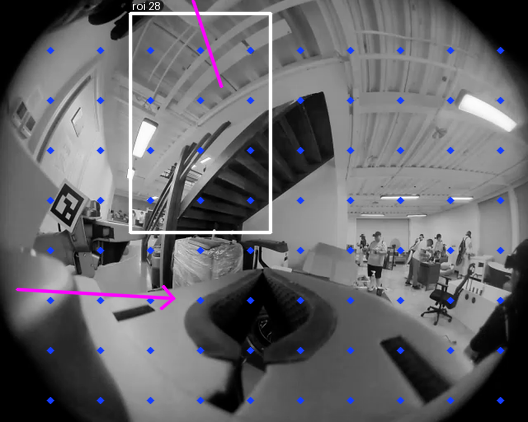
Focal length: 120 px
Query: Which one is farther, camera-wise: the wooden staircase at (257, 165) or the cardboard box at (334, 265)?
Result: The wooden staircase is the more distant one.
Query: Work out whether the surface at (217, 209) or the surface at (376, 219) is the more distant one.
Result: The farther one is the surface at (376, 219).
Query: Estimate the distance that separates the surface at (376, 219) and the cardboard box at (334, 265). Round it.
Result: The distance is about 4.2 m.
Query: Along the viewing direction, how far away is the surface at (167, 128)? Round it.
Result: It's about 1.4 m away.
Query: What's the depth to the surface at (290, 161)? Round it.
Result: Close to 1.7 m.
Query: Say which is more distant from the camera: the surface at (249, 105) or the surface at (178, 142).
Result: Looks like the surface at (178, 142).
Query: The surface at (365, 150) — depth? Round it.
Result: Approximately 1.6 m.
